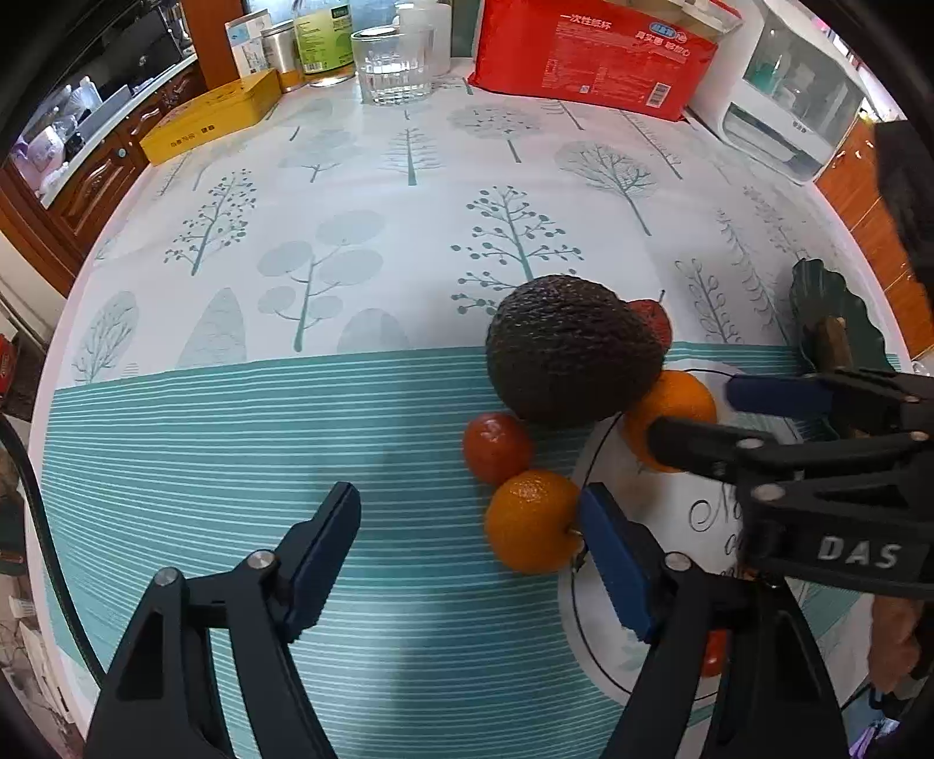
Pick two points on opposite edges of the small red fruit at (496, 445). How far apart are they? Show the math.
Physical size ≈ 2.7 cm
Edge pixels: (466, 464), (525, 429)
Apparent size = √((525 − 466)² + (464 − 429)²) = 69 px
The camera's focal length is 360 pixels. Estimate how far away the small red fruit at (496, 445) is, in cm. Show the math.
Depth = focal length × physical size / apparent size = 360 × 2.7 / 69 = 14.1 cm
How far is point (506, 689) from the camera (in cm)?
11.9
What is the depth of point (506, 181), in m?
0.223
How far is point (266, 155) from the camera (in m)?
0.239
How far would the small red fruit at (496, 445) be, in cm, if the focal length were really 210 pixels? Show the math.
Depth = focal length × physical size / apparent size = 210 × 2.7 / 69 = 8.2 cm
